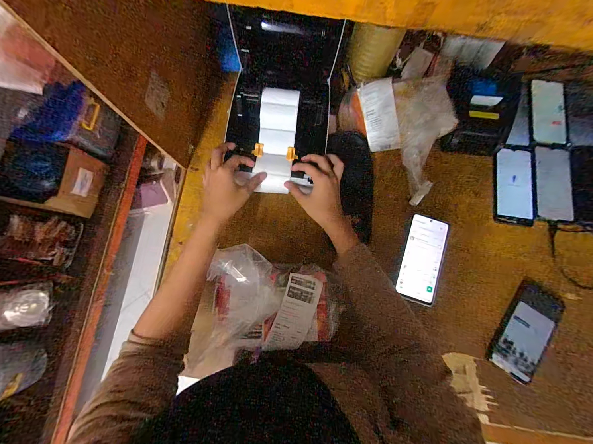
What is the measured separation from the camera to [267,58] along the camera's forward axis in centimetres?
46.6

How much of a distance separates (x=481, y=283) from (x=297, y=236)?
0.368m

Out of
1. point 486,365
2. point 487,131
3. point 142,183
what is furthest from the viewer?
point 142,183

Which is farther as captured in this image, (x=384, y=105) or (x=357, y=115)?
(x=357, y=115)

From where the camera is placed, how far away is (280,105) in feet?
1.384

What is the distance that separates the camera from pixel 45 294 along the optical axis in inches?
39.92

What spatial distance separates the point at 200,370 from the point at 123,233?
1.119m

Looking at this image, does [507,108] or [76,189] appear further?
[76,189]

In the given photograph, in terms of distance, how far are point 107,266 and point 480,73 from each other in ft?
4.784

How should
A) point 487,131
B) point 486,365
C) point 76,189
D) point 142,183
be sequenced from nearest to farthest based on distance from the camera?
point 486,365
point 487,131
point 76,189
point 142,183

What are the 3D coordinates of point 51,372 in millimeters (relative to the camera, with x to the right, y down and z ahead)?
(-963, 591, 980)

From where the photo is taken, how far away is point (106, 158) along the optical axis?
3.478ft

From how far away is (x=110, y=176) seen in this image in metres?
1.096

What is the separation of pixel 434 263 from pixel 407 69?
0.424 metres

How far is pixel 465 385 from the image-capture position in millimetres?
446

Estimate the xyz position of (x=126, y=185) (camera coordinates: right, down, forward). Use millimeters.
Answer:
(-786, -166, 1151)

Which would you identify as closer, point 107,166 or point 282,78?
point 282,78

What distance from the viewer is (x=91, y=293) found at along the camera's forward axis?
3.588 ft

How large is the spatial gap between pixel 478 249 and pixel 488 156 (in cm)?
18.9

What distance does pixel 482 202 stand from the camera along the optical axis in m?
0.515

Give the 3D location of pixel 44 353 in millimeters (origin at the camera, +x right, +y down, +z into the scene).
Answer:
(-988, 518, 978)

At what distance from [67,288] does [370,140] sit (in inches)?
52.16

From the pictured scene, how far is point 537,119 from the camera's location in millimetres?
553
